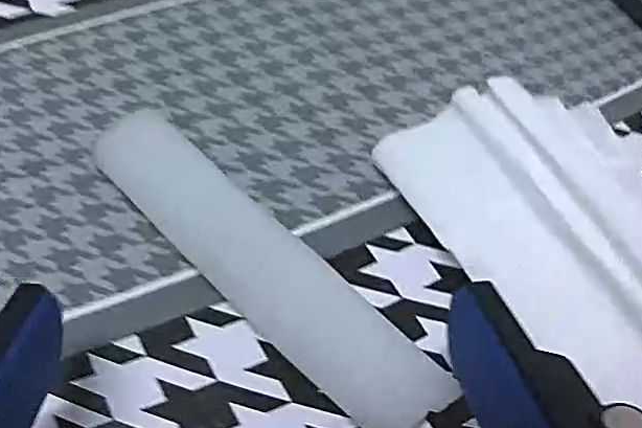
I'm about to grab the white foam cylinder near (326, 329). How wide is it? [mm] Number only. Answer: 22
